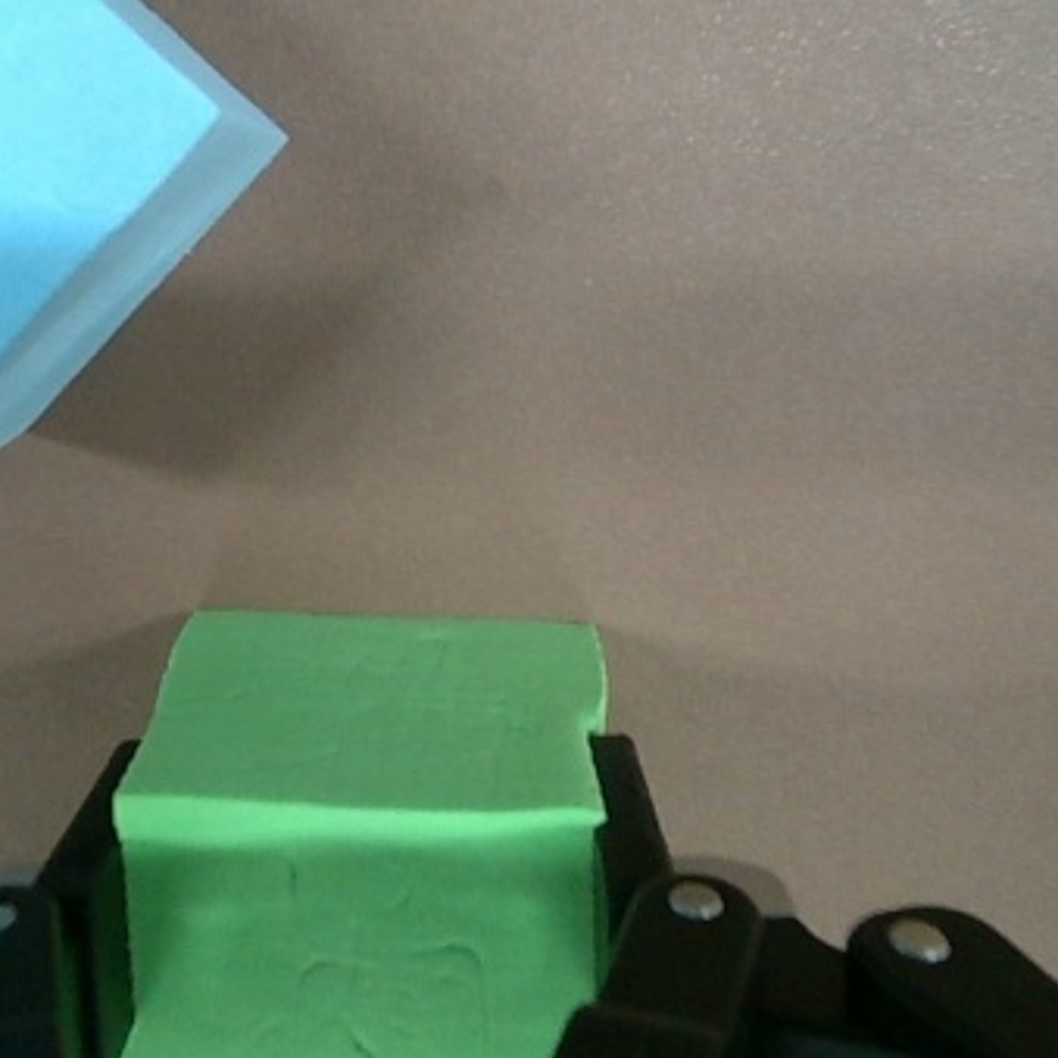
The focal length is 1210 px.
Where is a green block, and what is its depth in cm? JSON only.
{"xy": [360, 809], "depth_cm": 13.0}
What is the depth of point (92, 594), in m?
0.185
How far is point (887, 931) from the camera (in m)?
0.107
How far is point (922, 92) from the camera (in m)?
0.177
